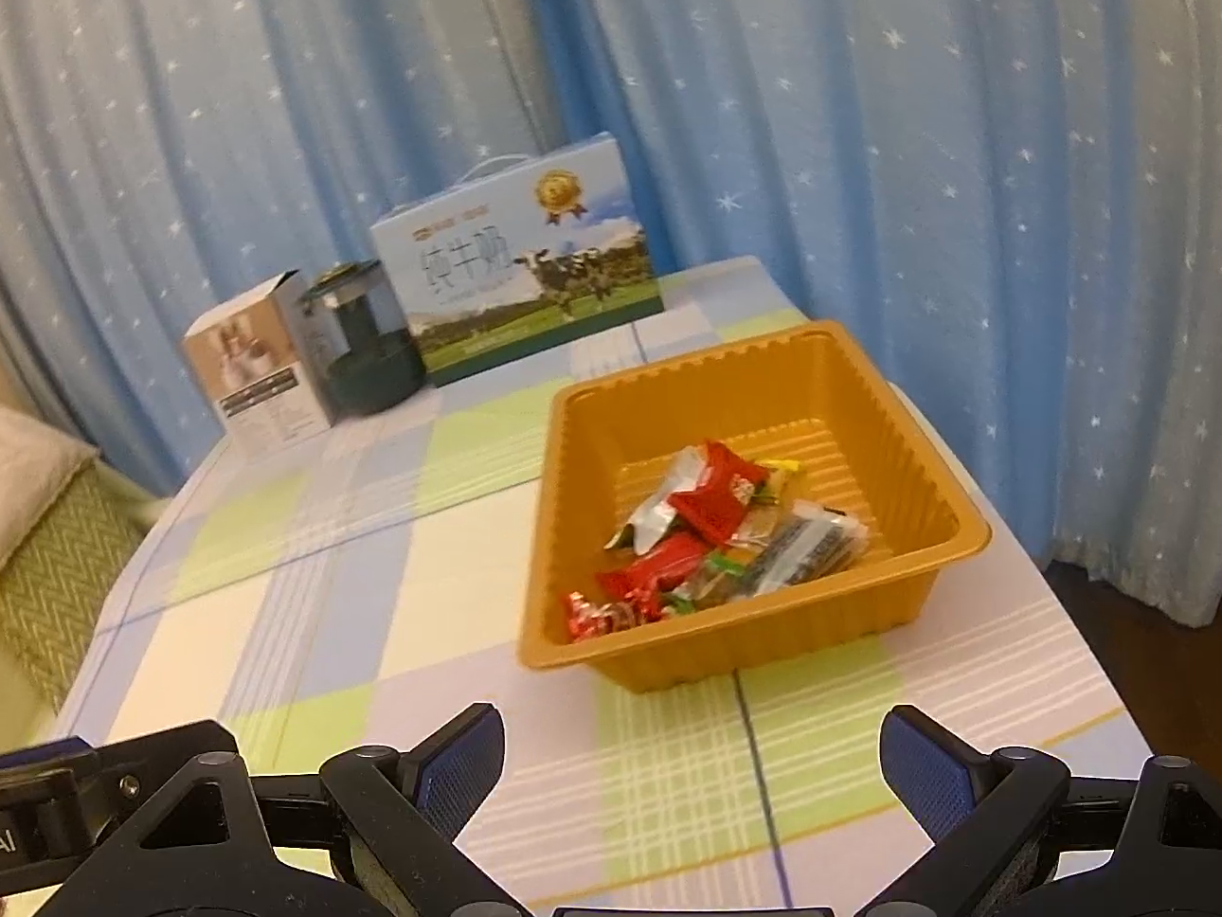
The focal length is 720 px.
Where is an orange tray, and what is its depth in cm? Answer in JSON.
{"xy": [801, 392], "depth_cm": 50.7}
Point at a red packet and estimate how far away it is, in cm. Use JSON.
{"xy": [712, 508], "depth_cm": 41.7}
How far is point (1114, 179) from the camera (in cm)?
76.6
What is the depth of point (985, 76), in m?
0.69
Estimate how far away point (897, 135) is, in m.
0.76
